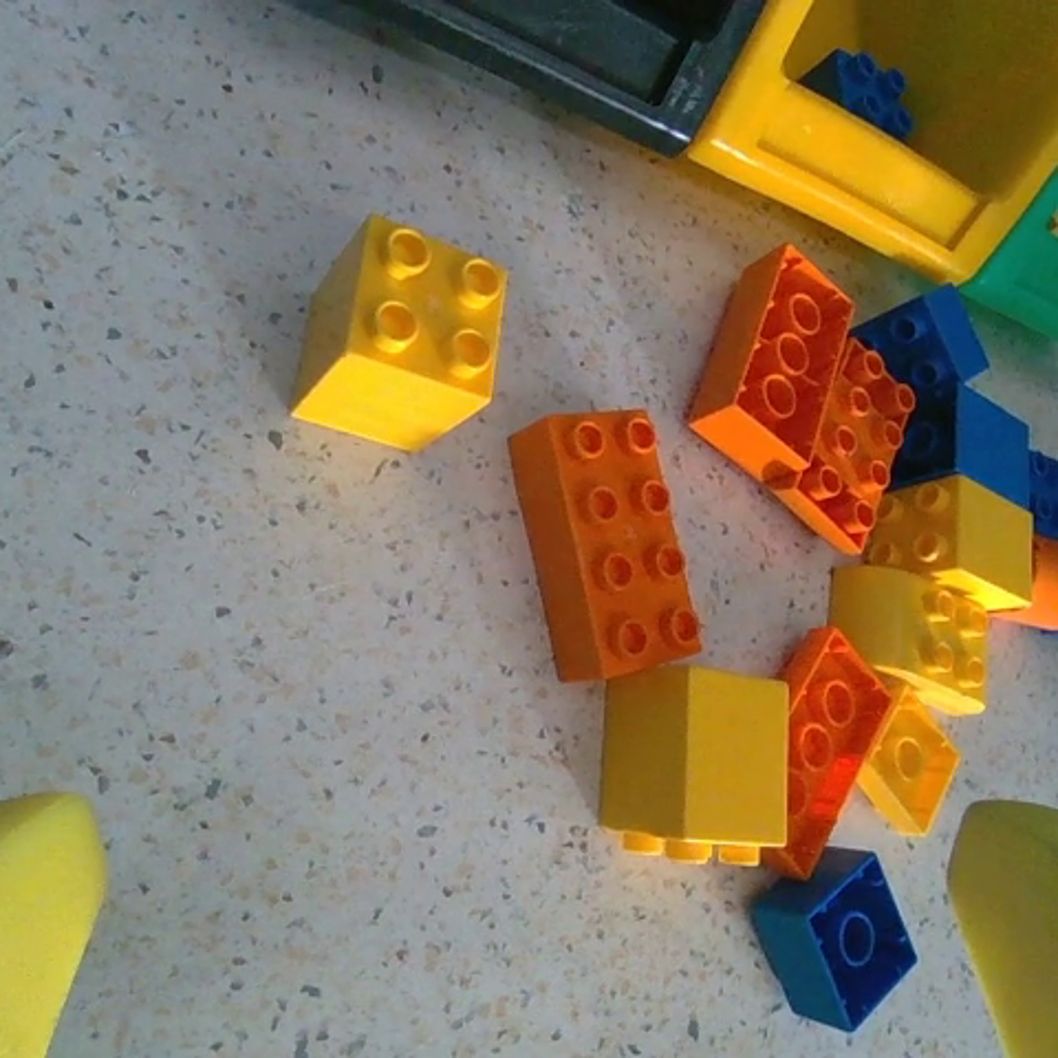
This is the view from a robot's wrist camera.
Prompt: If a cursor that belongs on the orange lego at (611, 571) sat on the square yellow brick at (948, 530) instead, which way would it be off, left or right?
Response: Right

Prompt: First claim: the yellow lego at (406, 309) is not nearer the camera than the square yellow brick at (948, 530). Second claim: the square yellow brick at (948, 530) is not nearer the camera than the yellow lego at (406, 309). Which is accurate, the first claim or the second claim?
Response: The second claim

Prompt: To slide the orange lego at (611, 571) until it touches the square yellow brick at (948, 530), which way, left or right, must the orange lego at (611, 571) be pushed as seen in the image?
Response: Right

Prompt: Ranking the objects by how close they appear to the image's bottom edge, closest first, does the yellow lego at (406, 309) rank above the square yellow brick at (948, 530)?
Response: No

